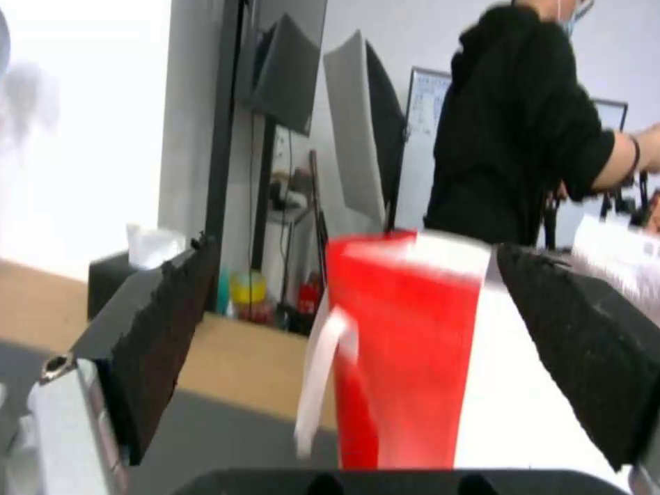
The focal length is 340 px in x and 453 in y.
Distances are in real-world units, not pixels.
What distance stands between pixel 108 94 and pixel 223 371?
57.5cm

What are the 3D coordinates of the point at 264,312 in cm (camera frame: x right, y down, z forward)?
(-21.0, 15.6, 108.2)

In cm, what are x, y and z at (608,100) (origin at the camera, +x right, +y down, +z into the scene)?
(185.6, -73.6, 223.0)

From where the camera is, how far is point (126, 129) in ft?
2.620

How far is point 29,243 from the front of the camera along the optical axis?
0.859 metres

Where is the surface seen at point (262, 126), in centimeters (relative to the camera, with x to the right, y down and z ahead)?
(-25.3, -34.1, 126.4)

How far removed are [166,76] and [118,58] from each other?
0.415 ft

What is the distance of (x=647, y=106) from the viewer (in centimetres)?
222.6

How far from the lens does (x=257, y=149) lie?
124.7cm

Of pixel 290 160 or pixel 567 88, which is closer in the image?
pixel 567 88

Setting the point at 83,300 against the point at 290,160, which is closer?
the point at 83,300

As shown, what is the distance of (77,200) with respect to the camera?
833 mm

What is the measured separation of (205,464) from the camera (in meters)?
0.452

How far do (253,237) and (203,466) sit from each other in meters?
0.931

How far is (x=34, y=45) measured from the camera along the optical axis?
0.789 metres

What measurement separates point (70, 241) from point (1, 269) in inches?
5.49

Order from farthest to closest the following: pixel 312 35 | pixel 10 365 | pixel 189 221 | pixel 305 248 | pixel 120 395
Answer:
pixel 305 248
pixel 312 35
pixel 189 221
pixel 10 365
pixel 120 395

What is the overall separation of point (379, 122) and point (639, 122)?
1989 millimetres

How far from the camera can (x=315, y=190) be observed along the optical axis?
2.439 m

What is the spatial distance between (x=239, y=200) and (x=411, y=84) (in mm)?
1550

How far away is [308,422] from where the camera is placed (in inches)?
10.25

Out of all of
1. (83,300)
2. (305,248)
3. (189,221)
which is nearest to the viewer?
(83,300)

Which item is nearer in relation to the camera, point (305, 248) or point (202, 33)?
point (202, 33)
